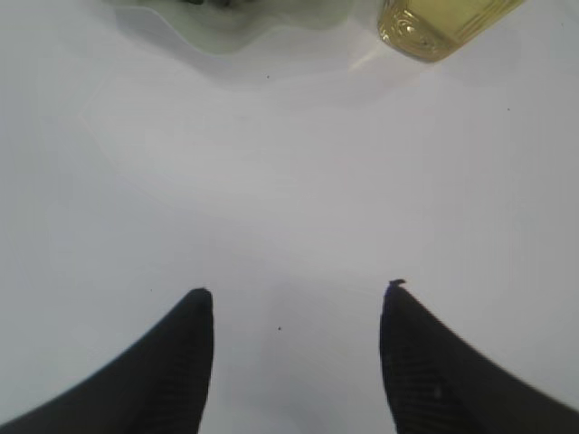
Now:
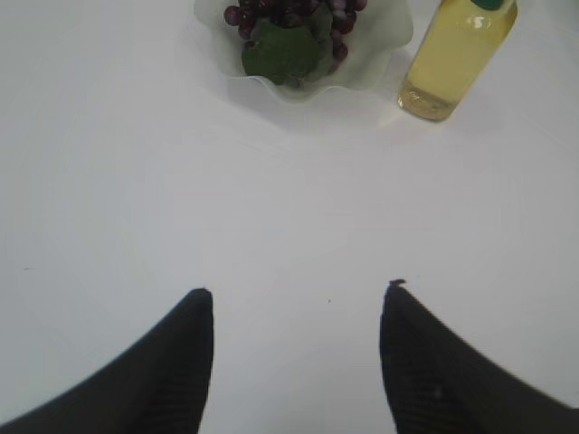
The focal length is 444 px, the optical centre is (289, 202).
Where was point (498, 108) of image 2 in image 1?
[514, 37]
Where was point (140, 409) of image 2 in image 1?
on the gripper
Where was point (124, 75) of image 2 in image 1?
out of view
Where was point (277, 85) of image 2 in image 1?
[198, 6]
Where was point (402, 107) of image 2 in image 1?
[384, 39]
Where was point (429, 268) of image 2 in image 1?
[406, 272]
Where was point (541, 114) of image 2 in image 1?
[569, 47]
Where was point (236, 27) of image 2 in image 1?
out of view
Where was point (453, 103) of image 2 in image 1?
[458, 40]
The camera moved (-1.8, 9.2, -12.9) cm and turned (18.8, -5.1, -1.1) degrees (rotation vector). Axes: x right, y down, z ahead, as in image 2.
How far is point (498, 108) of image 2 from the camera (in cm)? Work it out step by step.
Same point in image 1: (514, 37)
Lens distortion: small
Without the rotation = (514, 37) rotated by (-18.8, 5.1, 1.1) degrees = (552, 190)
Shift in y = 190 - 108 = 82 px
Pixels from centre = 190 - 202 = -12 px
Depth = (focal length × move down - pixels from centre × move ahead) / shift = (444 × 9.2 - (-12) × (-12.9)) / 82 = (4084.8 - 154.8) / 82 = 3930 / 82 = 47.9 cm
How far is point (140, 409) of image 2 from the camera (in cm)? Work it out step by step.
Same point in image 1: it moves with the camera, so can't triangulate
Depth by eye ≈ 6.7 cm
